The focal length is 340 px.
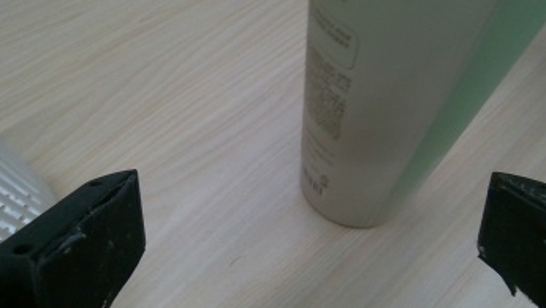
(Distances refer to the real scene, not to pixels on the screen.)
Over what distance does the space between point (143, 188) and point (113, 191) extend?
183mm

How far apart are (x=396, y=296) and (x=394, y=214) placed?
0.05 m

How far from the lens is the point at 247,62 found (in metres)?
0.31

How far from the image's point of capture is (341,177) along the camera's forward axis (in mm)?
179

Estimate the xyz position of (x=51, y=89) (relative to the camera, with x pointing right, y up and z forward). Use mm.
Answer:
(-195, 57, 307)

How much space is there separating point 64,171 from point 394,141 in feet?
0.79

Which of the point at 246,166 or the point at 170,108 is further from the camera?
the point at 170,108

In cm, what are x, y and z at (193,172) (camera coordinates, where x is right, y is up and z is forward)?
(-5.8, -1.4, 25.6)

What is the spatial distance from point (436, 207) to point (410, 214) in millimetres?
18

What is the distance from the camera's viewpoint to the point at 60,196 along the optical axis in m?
0.25

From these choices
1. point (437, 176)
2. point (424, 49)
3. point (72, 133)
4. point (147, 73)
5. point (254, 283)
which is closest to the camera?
point (424, 49)

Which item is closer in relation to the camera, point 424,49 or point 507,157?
point 424,49

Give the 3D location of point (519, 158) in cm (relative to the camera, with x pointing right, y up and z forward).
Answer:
(18.1, -0.3, 24.7)

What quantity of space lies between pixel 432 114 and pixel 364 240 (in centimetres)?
11.9

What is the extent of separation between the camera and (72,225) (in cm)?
6.5

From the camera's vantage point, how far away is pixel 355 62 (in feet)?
0.38

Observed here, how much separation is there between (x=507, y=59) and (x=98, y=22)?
36.3cm

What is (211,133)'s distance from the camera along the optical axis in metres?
0.27

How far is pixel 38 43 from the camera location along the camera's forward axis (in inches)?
13.36

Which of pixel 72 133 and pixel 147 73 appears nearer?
pixel 72 133

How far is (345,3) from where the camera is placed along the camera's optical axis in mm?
104

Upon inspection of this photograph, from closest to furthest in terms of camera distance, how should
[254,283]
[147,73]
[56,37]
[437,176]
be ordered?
[254,283], [437,176], [147,73], [56,37]

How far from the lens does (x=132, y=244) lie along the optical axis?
8.2 cm
